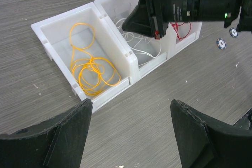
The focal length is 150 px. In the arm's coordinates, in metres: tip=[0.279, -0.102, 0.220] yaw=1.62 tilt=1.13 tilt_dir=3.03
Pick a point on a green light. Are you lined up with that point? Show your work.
Green light: pixel (226, 14)
Going straight down, the gripper lands at: (103, 111)
Gap right in the image ≈ 0.142 m
Gap up in the image ≈ 0.133 m
Image right, in the arm's axes = (cos(yaw), sin(yaw)) = (cos(1.62), sin(1.62)) = (-0.049, 0.999)
Image up, in the arm's axes = (-sin(yaw), cos(yaw)) = (-0.999, -0.049)
Move = gap right × image right + gap up × image up = 0.142 × (-0.049, 0.999) + 0.133 × (-0.999, -0.049) = (-0.140, 0.135) m
Goal = tip + move = (0.279, -0.102) + (-0.140, 0.135) = (0.139, 0.033) m
Distance to move = √((-0.140)² + 0.135²) = 0.194 m
Lined up (within 0.02 m)? 0.194 ≥ 0.02, so no
